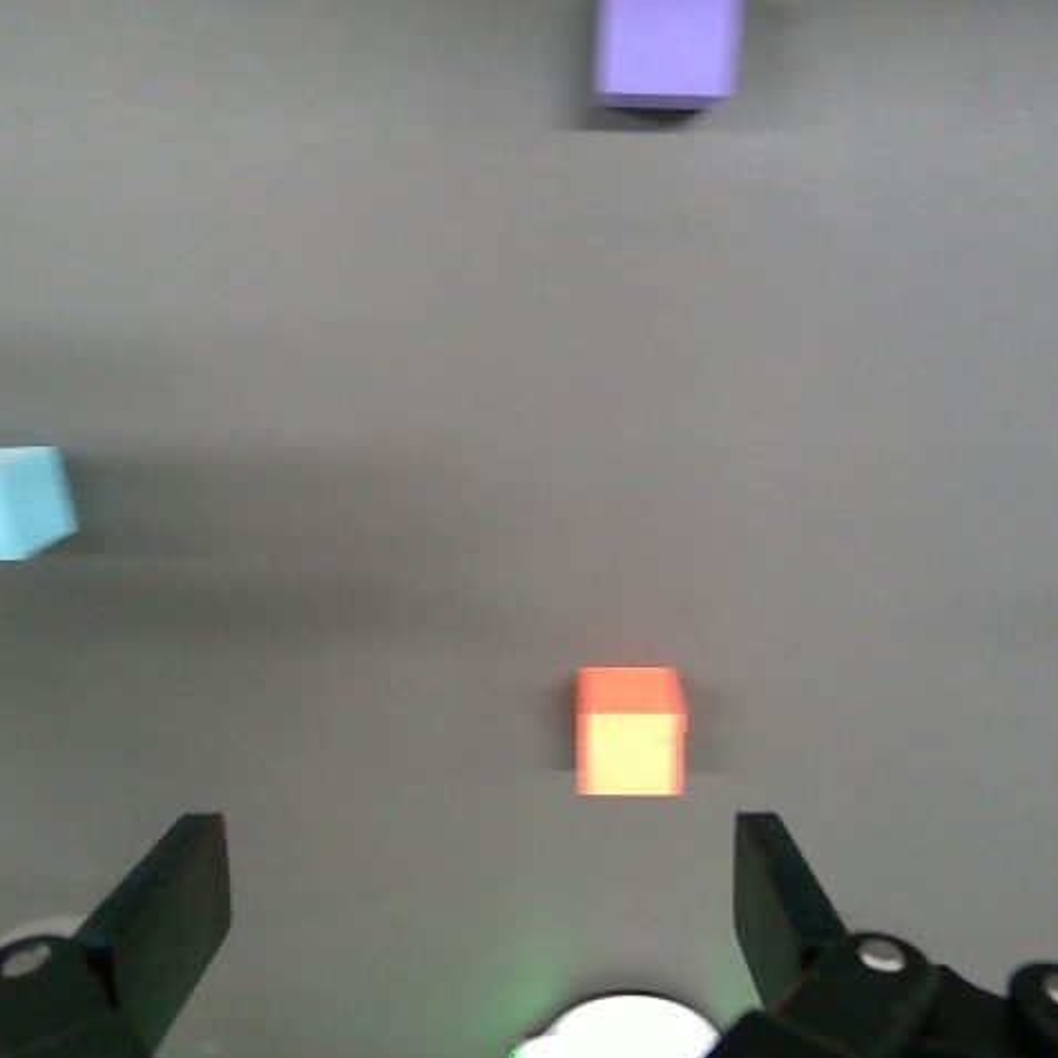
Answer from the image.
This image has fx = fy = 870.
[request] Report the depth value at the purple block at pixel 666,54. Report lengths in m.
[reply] Approx. 0.422 m.
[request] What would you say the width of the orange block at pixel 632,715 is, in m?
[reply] Approx. 0.067 m.
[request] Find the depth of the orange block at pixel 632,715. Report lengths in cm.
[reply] Approx. 55.0 cm.
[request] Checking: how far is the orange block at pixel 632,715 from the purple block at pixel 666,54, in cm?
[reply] Approx. 37.3 cm.
